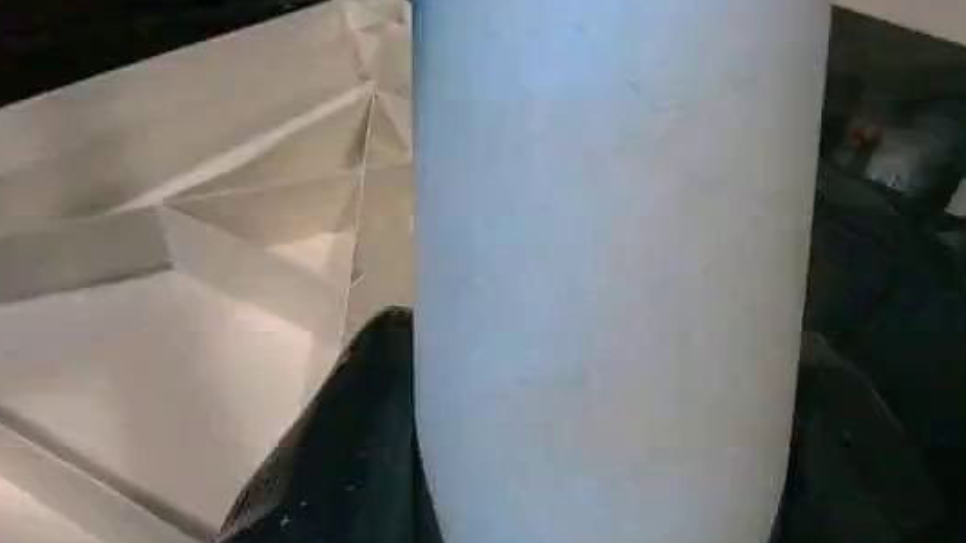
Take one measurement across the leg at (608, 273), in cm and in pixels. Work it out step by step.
True size ≈ 4.0 cm
Edge pixels: (416, 273), (805, 273)
Size in the image = 805 − 416 = 389 px
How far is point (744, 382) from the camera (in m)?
0.071
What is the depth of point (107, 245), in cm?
28.6
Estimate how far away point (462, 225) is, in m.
0.068
